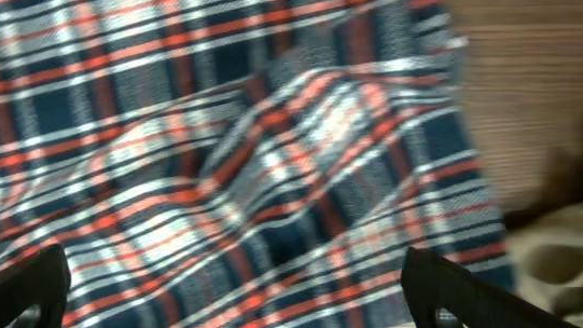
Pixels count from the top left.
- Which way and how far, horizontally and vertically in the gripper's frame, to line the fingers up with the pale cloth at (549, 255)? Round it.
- right by 0.15 m / down by 0.05 m
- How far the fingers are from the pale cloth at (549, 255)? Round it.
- 0.16 m
